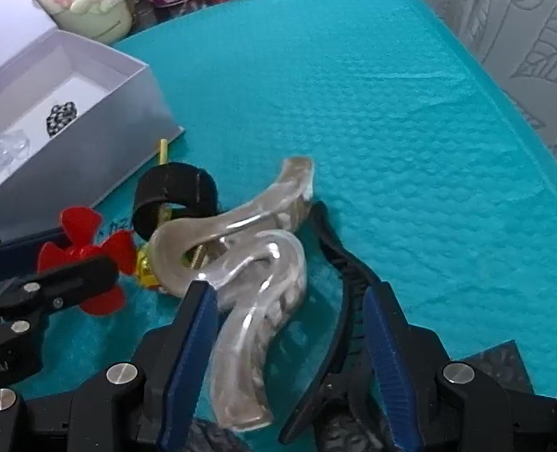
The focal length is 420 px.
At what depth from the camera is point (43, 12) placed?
1.177 feet

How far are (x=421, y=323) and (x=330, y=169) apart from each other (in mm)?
100

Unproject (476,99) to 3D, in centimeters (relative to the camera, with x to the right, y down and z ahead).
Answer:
(11.6, -7.2, 21.9)

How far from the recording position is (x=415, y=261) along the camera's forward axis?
0.180m

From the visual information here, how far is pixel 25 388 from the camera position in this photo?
0.612ft

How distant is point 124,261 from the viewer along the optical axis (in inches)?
7.72

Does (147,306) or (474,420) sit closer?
(474,420)

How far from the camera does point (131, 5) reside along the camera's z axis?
1.446ft

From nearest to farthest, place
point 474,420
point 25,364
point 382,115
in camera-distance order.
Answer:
point 474,420 → point 25,364 → point 382,115

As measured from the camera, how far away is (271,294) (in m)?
0.154

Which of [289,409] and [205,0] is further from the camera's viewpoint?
[205,0]

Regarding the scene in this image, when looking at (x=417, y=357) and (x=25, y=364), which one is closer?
(x=417, y=357)

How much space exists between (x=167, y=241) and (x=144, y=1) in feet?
1.535

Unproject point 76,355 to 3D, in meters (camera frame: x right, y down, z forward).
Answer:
(-0.104, 0.069, 0.193)

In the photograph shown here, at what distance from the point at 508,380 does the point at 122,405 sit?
0.135m

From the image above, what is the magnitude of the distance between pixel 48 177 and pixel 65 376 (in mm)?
118

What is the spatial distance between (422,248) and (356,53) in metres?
0.165

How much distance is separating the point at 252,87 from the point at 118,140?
10.3cm

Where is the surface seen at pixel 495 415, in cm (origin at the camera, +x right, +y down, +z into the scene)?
(4.0, 3.7, 6.6)

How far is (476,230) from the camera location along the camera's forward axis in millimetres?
178

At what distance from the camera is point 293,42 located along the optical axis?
30.7cm

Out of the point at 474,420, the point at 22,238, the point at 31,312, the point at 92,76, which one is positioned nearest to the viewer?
the point at 474,420

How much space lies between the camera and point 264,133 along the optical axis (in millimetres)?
259
